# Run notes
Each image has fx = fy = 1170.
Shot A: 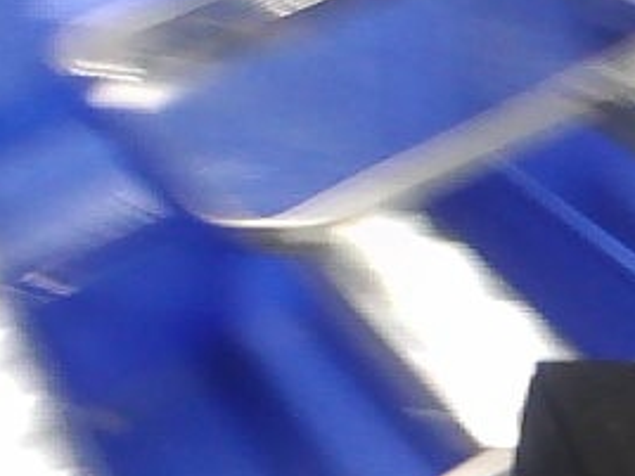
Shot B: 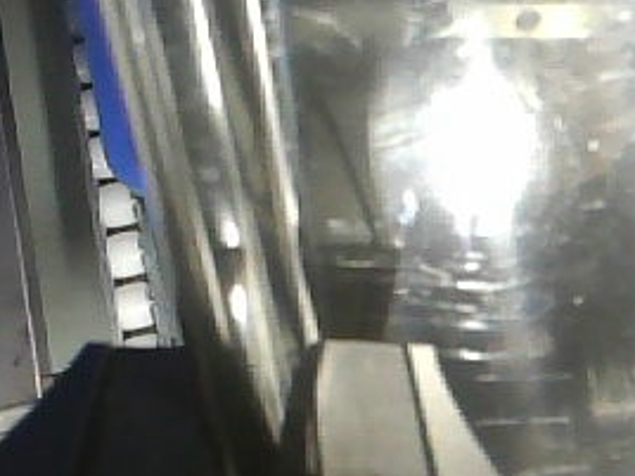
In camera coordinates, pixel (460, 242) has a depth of 0.146 m.
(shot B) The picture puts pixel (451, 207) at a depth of 0.141 m.
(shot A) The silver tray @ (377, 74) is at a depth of 0.485 m.
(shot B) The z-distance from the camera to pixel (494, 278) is 0.151 m.
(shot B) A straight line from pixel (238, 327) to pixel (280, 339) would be 0.006 m long.
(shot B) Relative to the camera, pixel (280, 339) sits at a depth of 0.113 m.
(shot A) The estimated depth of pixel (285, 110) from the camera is 0.479 m.
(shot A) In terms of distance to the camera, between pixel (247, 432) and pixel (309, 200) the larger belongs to pixel (247, 432).
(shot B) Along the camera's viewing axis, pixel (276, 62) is 0.114 m out.
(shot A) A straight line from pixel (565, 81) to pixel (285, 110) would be 0.111 m long.
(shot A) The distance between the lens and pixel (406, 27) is 0.507 m.
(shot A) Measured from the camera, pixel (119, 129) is 0.470 m away.
